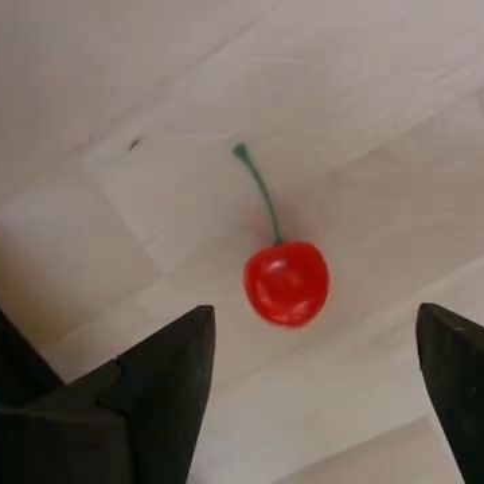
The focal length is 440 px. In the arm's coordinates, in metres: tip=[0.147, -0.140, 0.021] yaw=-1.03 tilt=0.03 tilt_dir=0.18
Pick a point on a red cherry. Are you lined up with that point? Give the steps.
Red cherry: at (285, 274)
Going straight down, the gripper lands at: (299, 291)
Error right in the image: about -0.003 m
Error up in the image: about 0.004 m
Image right, in the arm's axes = (cos(yaw), sin(yaw)) = (cos(-1.03), sin(-1.03)) = (0.515, -0.857)
Image up, in the arm's axes = (-sin(yaw), cos(yaw)) = (0.857, 0.515)
Move = error right * image right + error up * image up = -0.003 * (0.515, -0.857) + 0.004 * (0.857, 0.515) = (0.002, 0.005) m
Target = tip + move = (0.147, -0.140) + (0.002, 0.005) = (0.149, -0.135) m
Distance to move = sqrt(0.002^2 + 0.005^2) = 0.005 m
Lined up (within 0.02 m)? 0.005 < 0.02, so yes
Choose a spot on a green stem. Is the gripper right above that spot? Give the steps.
Green stem: at (241, 152)
Going straight down, the gripper lands at: (299, 291)
Error right in the image: about -0.017 m
Error up in the image: about 0.038 m
Image right, in the arm's axes = (cos(yaw), sin(yaw)) = (cos(-1.03), sin(-1.03)) = (0.515, -0.857)
Image up, in the arm's axes = (-sin(yaw), cos(yaw)) = (0.857, 0.515)
Move = error right * image right + error up * image up = -0.017 * (0.515, -0.857) + 0.038 * (0.857, 0.515) = (0.024, 0.034) m
Target = tip + move = (0.147, -0.140) + (0.024, 0.034) = (0.171, -0.106) m
Distance to move = sqrt(0.024^2 + 0.034^2) = 0.042 m
Lined up (within 0.02 m)? 0.042 >= 0.02, so no
